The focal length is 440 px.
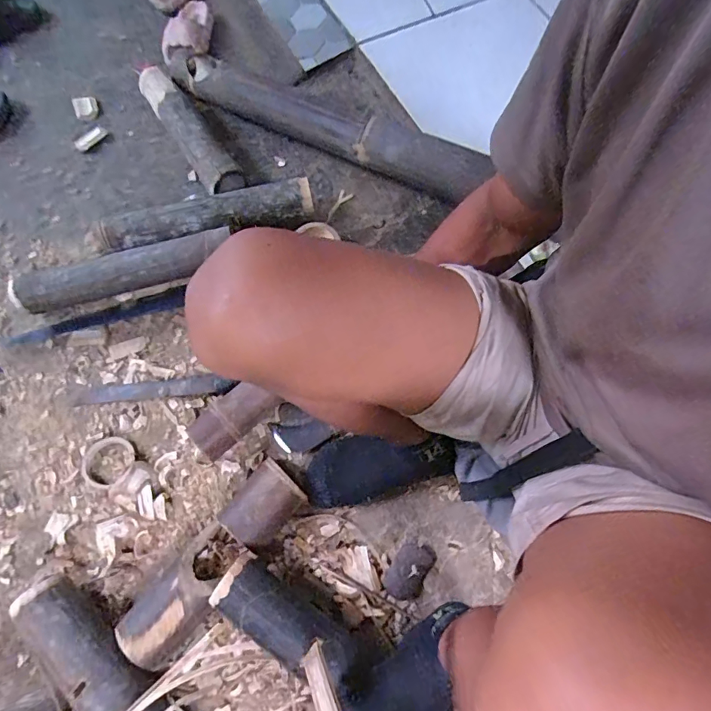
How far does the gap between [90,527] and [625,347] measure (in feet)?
2.274

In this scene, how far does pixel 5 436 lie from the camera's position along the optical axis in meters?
0.672

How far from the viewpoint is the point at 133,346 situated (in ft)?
2.346

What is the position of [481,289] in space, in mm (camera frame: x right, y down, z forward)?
(111, -58, 386)

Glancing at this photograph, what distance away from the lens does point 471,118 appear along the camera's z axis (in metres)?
1.176

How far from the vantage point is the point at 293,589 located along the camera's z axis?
0.586 metres

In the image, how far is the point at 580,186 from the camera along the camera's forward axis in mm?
266

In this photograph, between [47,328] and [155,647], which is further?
[47,328]

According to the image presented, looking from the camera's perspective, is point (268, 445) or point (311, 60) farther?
point (311, 60)

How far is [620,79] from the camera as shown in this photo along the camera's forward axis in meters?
0.210

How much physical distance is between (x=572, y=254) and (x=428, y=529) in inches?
17.94

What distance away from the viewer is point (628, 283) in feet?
0.791

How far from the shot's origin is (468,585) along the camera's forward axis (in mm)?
602

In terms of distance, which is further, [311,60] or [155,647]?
[311,60]

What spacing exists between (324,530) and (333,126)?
69.6 cm

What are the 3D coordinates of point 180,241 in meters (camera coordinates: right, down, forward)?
(-0.287, -0.185, 0.714)

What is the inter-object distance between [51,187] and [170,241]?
30.7 cm

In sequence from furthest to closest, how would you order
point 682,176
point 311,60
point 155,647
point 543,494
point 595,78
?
1. point 311,60
2. point 155,647
3. point 543,494
4. point 595,78
5. point 682,176

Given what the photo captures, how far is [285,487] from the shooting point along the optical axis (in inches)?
23.07

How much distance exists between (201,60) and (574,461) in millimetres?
962

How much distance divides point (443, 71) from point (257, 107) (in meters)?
0.471

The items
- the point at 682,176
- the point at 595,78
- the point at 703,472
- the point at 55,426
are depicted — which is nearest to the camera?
the point at 682,176

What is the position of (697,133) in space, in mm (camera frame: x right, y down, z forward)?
(145, -94, 186)
